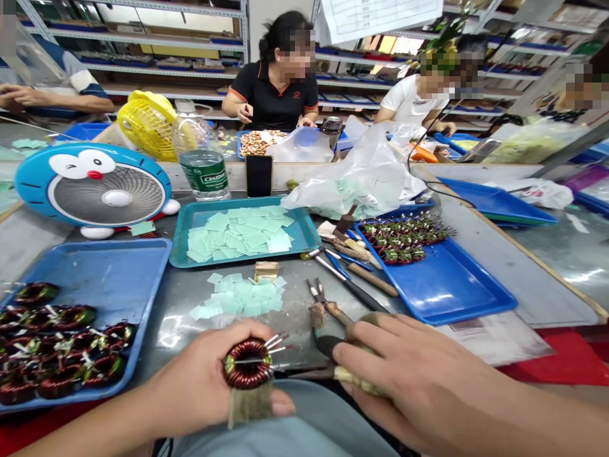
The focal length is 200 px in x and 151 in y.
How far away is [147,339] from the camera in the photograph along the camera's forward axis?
331 millimetres

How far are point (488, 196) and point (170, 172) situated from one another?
3.765 feet

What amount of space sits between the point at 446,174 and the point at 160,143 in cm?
95.2

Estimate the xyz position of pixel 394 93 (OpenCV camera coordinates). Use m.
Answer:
(0.460, -0.928, 1.086)

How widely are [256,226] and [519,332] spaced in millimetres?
646

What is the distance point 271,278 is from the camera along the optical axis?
43.2cm

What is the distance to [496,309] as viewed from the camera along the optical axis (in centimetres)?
50.2

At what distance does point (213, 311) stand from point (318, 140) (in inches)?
24.61

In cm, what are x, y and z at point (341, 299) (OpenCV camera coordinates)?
(7.5, 20.0, 44.0)

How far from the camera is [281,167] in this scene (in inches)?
23.02

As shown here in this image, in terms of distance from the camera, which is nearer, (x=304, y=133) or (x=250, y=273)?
(x=250, y=273)

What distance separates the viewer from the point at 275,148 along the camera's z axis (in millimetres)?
617

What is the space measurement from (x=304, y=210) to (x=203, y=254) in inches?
11.55

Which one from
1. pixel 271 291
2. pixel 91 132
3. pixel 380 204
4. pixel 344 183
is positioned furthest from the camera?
pixel 91 132

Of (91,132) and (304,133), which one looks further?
(91,132)

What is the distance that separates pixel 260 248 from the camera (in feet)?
1.542

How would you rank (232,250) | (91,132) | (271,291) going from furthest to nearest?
(91,132) > (232,250) > (271,291)

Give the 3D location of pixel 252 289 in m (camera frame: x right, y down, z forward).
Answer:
(-0.108, 0.167, 0.404)

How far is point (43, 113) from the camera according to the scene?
0.808 meters

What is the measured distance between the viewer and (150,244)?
1.368 ft

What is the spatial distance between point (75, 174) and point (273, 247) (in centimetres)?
40.9

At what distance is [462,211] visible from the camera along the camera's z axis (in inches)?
22.97

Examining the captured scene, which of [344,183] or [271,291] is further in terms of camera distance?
[344,183]
